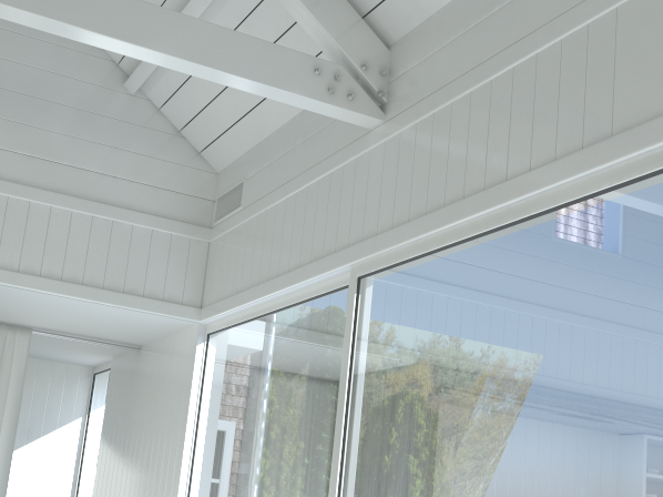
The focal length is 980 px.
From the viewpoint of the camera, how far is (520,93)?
12.4ft

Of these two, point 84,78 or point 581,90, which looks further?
point 84,78

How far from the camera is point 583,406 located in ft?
10.3

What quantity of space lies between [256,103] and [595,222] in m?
3.03

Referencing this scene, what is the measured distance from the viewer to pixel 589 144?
3.36m

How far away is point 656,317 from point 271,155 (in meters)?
3.38

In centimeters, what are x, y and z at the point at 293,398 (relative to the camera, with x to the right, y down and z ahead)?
(-20, 80, 515)

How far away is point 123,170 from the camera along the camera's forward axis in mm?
6480

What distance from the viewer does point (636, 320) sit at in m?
3.02

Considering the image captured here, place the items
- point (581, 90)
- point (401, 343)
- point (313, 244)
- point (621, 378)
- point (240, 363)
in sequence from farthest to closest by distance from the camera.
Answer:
point (240, 363)
point (313, 244)
point (401, 343)
point (581, 90)
point (621, 378)

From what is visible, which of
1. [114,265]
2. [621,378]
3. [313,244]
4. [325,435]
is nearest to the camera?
[621,378]

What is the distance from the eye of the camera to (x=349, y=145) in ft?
16.4

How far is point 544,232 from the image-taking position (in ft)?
11.5

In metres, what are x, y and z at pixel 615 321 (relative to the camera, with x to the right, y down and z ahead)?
(0.89, 0.23, 3.10)

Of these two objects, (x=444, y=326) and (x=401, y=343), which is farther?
(x=401, y=343)

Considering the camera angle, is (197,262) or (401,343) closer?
(401,343)

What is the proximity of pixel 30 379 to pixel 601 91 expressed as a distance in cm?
688

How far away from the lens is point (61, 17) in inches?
160

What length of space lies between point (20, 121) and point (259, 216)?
1694mm

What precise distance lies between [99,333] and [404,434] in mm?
3867

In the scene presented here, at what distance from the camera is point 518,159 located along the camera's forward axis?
3701 millimetres

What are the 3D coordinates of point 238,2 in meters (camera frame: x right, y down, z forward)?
(-0.50, -1.31, 5.34)

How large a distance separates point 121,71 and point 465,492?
163 inches
